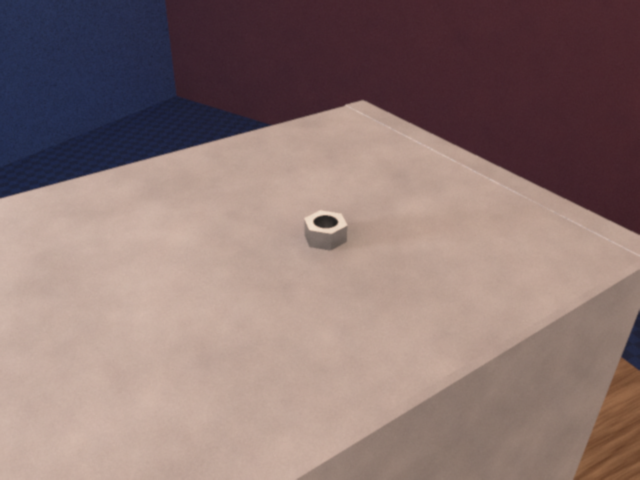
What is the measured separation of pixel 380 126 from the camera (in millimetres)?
431

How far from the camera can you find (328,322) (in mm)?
262

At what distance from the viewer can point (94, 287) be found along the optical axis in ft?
0.92

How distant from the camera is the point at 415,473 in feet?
0.83

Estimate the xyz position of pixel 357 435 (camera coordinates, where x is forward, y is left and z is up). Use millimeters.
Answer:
(214, -13, -67)

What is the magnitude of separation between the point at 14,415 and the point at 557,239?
256mm

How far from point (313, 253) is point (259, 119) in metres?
3.39

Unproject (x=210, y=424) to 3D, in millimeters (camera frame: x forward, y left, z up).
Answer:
(217, 38, -64)

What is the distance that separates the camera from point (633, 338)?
2.12 m

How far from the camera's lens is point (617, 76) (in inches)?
94.76

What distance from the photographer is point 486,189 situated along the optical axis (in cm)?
35.9

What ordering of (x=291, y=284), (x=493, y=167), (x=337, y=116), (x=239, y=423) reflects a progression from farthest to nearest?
(x=337, y=116)
(x=493, y=167)
(x=291, y=284)
(x=239, y=423)

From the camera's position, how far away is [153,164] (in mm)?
379

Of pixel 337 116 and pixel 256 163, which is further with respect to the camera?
pixel 337 116

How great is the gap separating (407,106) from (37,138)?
189.1 cm

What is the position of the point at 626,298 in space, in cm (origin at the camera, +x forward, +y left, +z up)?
(30.5, -15.0, -2.9)

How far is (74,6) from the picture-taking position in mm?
3140

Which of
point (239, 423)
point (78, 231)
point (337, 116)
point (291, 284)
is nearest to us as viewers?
point (239, 423)

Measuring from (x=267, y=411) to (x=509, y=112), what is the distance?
2.71 metres

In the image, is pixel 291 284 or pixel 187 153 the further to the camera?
pixel 187 153

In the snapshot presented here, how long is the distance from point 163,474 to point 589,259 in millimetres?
218

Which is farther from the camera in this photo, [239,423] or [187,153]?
[187,153]

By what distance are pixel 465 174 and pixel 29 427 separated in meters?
0.27
